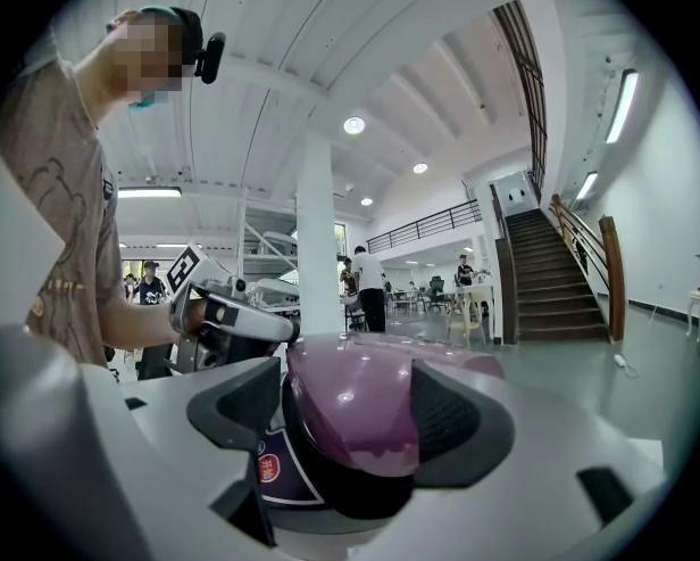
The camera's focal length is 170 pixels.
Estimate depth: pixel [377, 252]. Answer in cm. 783 centimetres
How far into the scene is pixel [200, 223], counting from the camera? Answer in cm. 308 centimetres
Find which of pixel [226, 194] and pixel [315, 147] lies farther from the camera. pixel [226, 194]
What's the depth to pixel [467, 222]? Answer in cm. 550 centimetres
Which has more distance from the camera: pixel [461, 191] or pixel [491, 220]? pixel [461, 191]
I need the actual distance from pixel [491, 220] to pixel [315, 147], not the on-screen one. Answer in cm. 227 centimetres
